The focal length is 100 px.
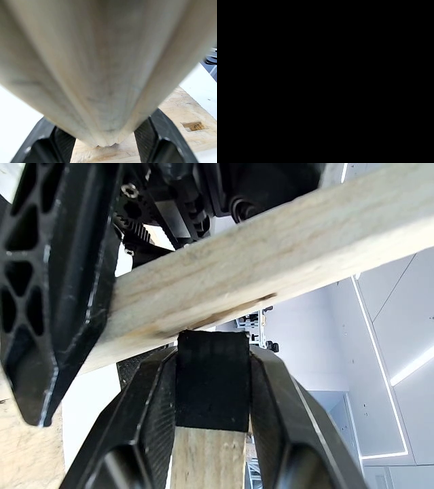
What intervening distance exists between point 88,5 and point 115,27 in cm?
1.0

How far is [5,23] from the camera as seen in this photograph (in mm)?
33

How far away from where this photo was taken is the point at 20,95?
0.04m

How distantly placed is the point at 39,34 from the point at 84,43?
1.6 centimetres

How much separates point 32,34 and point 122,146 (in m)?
0.10

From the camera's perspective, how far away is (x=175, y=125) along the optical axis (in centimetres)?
6.1

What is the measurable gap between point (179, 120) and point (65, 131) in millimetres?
117

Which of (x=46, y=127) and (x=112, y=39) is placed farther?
(x=46, y=127)

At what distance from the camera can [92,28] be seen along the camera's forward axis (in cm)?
3.4

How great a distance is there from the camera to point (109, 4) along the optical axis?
0.101 feet

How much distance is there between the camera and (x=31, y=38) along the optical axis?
0.117 feet

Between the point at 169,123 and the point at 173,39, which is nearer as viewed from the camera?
the point at 173,39

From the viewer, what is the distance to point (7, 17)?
32mm

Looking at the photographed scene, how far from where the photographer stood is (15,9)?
3.1cm

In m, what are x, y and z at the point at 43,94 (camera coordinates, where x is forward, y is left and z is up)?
(0.044, 0.028, -0.003)

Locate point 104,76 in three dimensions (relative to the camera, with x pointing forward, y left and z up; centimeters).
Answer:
(4.2, 0.1, 0.4)

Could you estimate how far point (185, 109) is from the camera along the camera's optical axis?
0.433ft

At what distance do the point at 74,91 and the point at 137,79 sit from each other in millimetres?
28

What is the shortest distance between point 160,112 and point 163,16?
0.05 metres

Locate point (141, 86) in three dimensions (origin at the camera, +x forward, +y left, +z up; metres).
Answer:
(0.046, -0.015, 0.000)

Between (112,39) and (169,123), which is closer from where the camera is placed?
(112,39)
